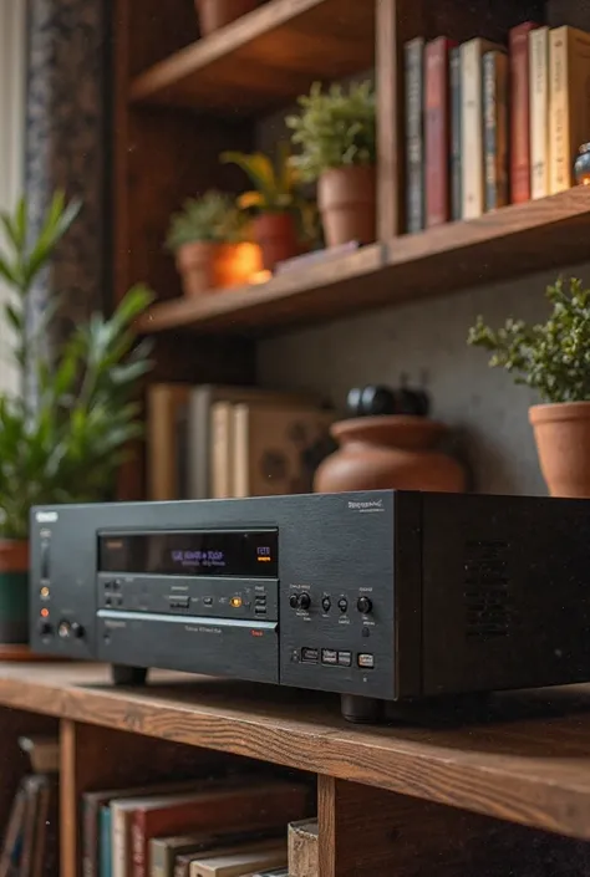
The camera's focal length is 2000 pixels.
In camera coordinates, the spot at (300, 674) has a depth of 189.3 cm.
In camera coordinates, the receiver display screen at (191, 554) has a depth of 205.0 cm.
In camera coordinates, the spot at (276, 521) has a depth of 193.6 cm.
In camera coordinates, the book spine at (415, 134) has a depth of 231.1 cm.
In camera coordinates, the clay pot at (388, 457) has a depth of 234.6 cm.
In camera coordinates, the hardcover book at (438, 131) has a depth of 227.0 cm.
